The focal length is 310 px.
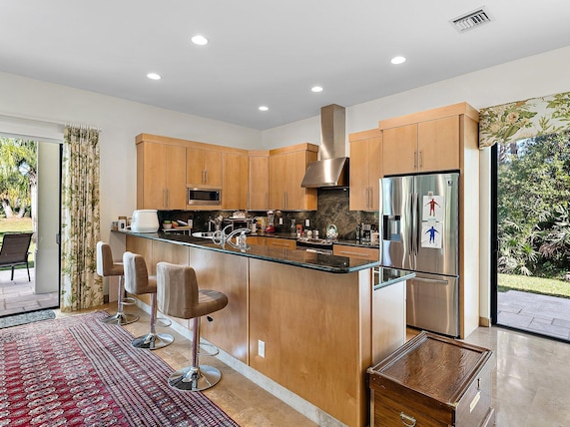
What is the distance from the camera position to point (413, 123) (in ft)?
12.0

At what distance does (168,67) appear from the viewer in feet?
12.1

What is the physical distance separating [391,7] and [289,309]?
2552 millimetres

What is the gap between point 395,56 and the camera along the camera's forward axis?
3.37 m

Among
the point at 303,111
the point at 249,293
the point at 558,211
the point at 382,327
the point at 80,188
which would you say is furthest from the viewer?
the point at 303,111

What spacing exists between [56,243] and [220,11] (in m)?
4.41

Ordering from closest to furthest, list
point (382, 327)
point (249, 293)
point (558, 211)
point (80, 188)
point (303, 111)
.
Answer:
1. point (382, 327)
2. point (249, 293)
3. point (558, 211)
4. point (80, 188)
5. point (303, 111)

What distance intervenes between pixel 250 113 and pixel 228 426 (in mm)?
4633

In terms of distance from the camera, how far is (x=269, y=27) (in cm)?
287

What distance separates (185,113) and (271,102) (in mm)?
1634

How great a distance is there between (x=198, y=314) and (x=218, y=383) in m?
0.63

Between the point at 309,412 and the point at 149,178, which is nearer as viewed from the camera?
the point at 309,412

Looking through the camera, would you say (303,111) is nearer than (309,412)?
No

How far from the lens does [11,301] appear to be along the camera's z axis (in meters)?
4.57

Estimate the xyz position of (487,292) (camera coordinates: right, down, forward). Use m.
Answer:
(2.41, 0.94, 3.68)

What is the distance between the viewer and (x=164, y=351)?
3061 millimetres

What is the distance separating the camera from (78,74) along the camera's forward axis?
389 cm

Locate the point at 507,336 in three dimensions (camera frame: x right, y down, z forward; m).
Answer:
(2.44, 1.35, 3.39)

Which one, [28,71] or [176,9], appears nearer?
[176,9]

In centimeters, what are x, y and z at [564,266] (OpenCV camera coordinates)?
(307, 59, 339)

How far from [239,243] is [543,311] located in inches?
154

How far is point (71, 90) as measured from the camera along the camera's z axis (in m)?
4.33

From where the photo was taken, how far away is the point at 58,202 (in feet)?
15.9
